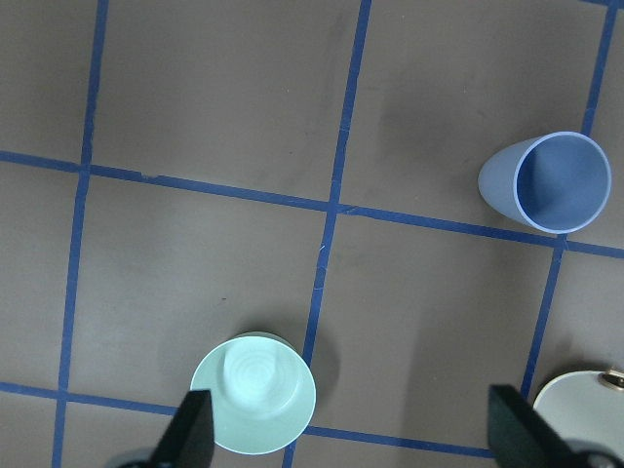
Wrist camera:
[request] From the point at (152, 146), how far is the point at (90, 249)?
[A] 8 centimetres [B] 12 centimetres [C] 31 centimetres [D] 19 centimetres
[reply] B
[request] Can you tell how far the point at (103, 44) is from the camera?
[A] 82 centimetres [B] 43 centimetres [C] 12 centimetres [D] 22 centimetres
[reply] B
[request] In this photo, does the point at (595, 288) lie less than 24 centimetres from the point the shot was taken from?
[A] No [B] Yes
[reply] A
[request] what is distance of the point at (90, 249) to the camera
[A] 90 centimetres [B] 12 centimetres [C] 23 centimetres [D] 45 centimetres
[reply] D
